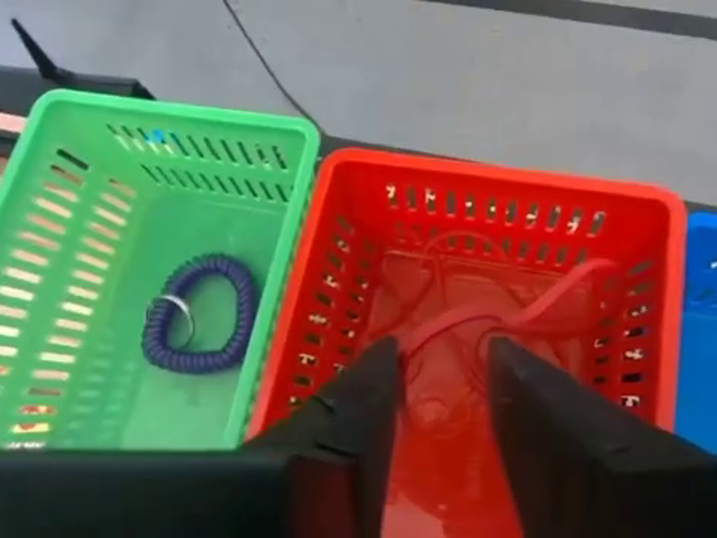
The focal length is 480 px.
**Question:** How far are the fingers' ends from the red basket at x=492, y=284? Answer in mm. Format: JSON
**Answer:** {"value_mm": 96}

